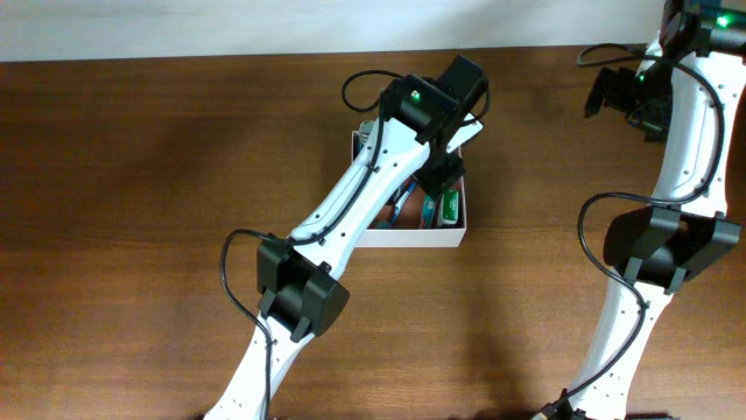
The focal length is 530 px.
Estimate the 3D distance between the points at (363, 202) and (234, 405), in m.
0.31
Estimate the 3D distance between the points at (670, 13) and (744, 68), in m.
0.15
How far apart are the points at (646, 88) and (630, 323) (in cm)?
31.1
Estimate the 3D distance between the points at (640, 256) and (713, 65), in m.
0.22
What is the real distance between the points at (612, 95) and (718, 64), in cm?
18.4
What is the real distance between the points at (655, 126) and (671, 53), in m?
0.15
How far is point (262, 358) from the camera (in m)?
0.62
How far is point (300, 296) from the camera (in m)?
0.58
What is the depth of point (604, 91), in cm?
77.7
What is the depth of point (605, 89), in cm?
77.8
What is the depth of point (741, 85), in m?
0.57
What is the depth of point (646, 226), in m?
0.56
